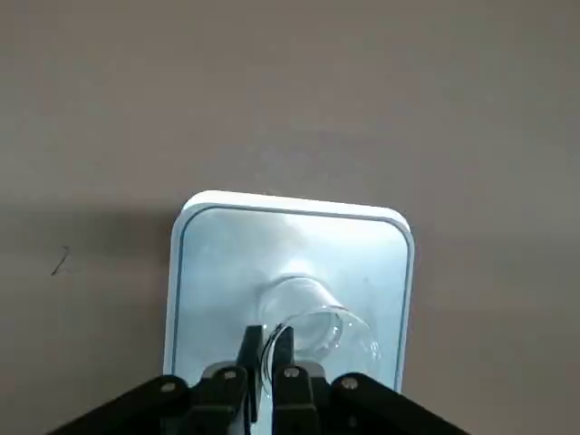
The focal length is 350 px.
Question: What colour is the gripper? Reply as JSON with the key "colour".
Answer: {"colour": "black"}

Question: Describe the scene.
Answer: A black robot gripper reaches in from the bottom of the view towards a clear, round container. The container is on a shiny, pale rectangular object with rounded corners. Around it is a plain, greyish-brown surface with a small dark mark on the left.

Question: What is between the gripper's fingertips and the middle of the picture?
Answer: A clear, see-through cup

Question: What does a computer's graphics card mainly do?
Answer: Renders images for display

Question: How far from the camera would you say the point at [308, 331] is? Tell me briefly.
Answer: The point at [308, 331] sits about 20 centimeters away.

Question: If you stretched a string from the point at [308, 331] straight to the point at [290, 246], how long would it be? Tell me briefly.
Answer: I'd say 5 centimeters.

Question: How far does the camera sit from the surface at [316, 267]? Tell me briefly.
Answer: Somewhere near 20 centimeters.

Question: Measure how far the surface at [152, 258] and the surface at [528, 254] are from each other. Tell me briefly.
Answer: Roughly 27 centimeters in a straight line.

